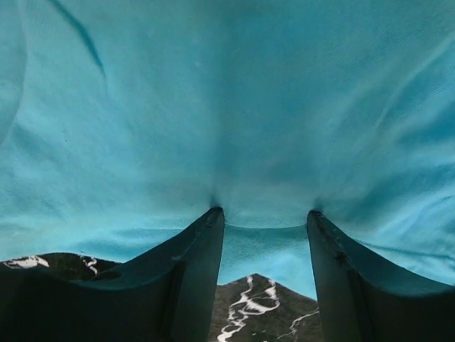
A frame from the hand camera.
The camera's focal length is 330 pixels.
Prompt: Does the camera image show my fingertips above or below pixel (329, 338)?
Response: Above

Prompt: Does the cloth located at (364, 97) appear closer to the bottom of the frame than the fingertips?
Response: Nope

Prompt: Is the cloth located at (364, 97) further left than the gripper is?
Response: Nope

